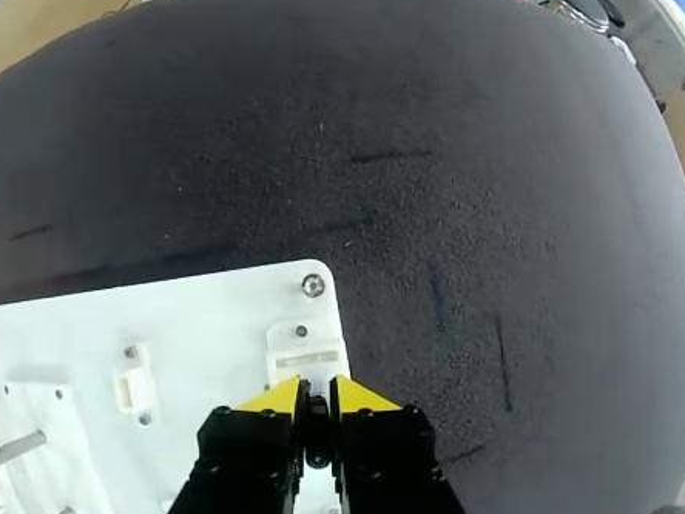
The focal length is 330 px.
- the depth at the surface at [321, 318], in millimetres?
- 132 mm
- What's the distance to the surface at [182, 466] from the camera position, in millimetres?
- 114 mm
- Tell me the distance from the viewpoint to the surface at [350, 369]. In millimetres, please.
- 139 mm
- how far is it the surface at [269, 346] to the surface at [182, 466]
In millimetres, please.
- 75 mm
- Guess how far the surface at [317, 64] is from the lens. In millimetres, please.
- 163 mm
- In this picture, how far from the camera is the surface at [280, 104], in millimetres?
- 156 mm
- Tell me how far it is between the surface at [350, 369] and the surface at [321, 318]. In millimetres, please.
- 29 mm
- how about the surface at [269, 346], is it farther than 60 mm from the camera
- yes
